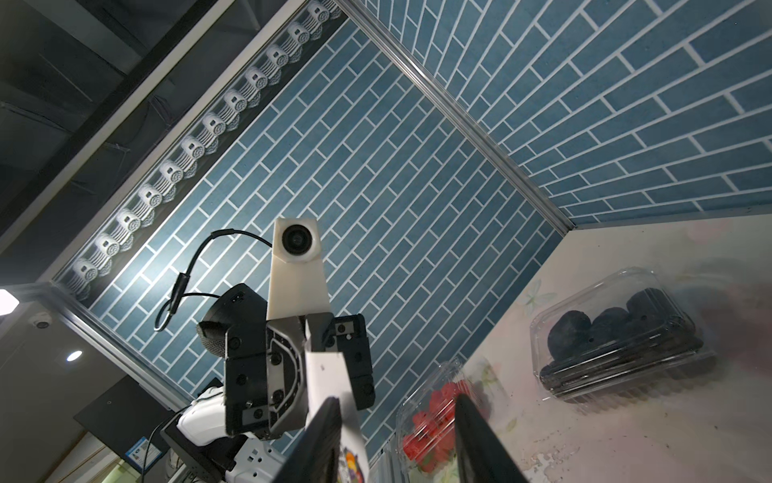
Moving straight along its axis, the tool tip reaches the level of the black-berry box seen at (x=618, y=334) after 0.209 meters.
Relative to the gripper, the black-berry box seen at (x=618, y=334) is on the right.
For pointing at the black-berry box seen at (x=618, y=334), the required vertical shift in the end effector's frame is down.
